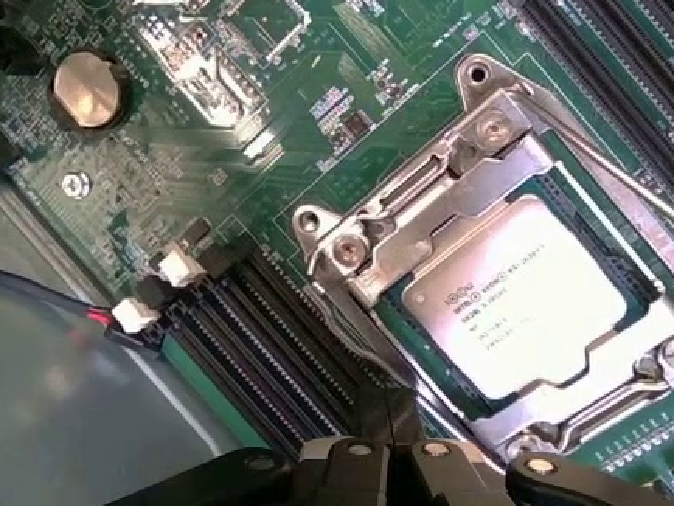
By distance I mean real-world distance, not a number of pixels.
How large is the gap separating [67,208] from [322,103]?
84 millimetres

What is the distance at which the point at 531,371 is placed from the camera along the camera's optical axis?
15.3cm

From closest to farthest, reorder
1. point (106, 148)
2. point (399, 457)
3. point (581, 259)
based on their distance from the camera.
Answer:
point (399, 457)
point (581, 259)
point (106, 148)

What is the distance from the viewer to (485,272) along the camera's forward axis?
0.491 feet

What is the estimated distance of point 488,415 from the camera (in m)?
0.160

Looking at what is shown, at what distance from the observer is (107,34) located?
16.4cm

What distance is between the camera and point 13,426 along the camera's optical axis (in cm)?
13.6

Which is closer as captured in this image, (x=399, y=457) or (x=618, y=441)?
(x=399, y=457)

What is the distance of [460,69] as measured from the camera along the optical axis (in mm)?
146

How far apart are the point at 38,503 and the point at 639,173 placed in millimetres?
153

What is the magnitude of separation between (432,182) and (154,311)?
0.081m

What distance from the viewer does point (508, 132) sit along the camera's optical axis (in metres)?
0.141

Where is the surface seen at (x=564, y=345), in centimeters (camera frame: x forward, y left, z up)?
(15.0, -5.6, -2.3)

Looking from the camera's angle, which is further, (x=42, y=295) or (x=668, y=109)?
(x=42, y=295)

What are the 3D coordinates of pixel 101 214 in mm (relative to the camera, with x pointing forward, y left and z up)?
(178, 69, 11)

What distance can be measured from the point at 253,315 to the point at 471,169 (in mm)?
71

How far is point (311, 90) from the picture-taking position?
156mm
